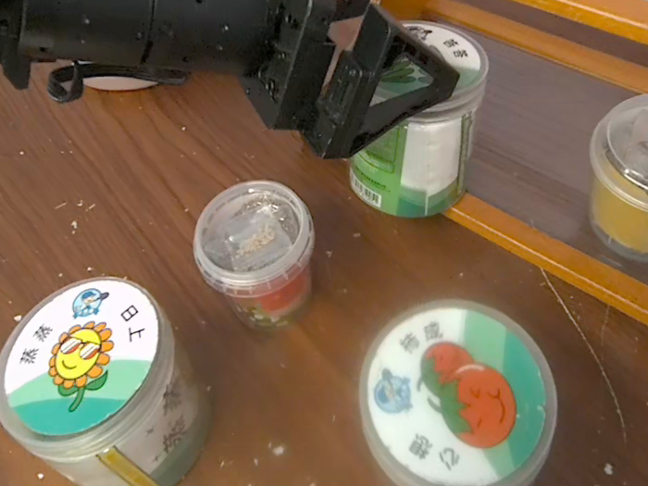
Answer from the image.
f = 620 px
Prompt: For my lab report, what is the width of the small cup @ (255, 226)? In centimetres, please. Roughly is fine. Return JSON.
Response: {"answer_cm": 8}

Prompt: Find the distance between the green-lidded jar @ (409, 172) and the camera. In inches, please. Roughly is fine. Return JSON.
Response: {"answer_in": 15}

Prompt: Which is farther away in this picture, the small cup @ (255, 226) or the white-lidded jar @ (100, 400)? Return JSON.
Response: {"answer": "small cup"}

